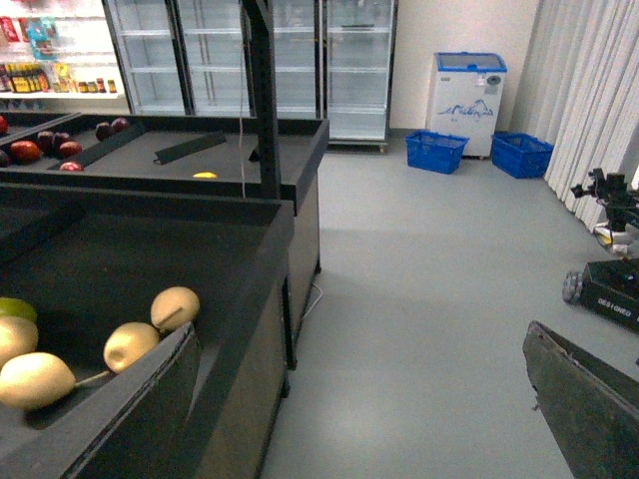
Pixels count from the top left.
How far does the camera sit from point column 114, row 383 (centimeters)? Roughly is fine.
The camera is 8 cm from point column 114, row 383.
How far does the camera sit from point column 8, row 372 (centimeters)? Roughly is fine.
The camera is 54 cm from point column 8, row 372.
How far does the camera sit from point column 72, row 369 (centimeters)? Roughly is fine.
The camera is 62 cm from point column 72, row 369.
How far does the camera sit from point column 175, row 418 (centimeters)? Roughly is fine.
The camera is 9 cm from point column 175, row 418.
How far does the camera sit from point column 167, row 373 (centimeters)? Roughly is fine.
The camera is 8 cm from point column 167, row 373.
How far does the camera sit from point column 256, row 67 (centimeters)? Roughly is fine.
The camera is 90 cm from point column 256, row 67.
